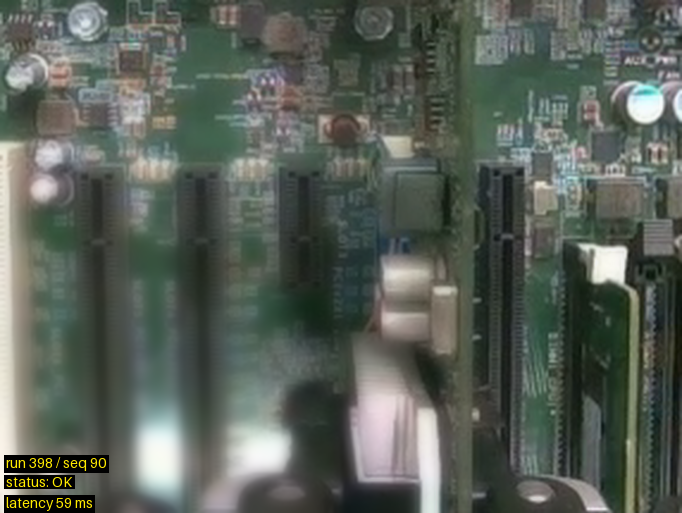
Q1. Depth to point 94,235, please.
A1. 19.3 centimetres.

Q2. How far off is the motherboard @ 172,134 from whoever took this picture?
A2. 19.3 centimetres.

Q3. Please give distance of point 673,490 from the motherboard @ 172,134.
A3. 13.3 centimetres.

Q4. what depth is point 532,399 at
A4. 20.8 centimetres.

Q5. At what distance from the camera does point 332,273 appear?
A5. 20.0 centimetres.

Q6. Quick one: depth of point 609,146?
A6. 19.9 centimetres.

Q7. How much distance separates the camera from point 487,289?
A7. 19.5 centimetres.

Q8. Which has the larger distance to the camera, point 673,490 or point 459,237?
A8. Point 673,490.

